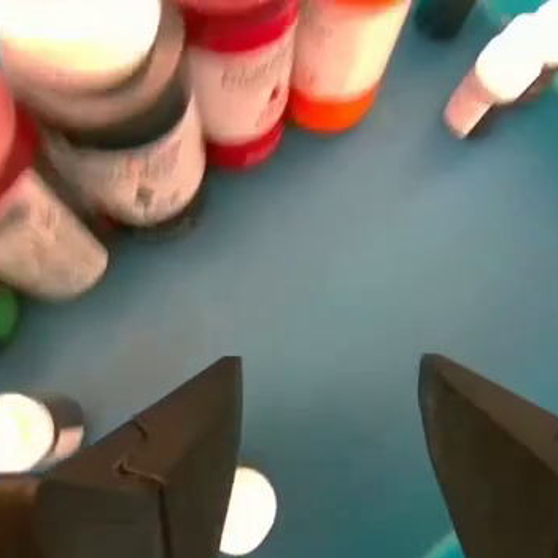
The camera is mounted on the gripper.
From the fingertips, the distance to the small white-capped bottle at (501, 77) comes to 11 centimetres.
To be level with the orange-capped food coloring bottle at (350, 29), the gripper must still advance 5 centimetres.
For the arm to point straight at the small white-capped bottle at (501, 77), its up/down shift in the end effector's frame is 6 centimetres up.
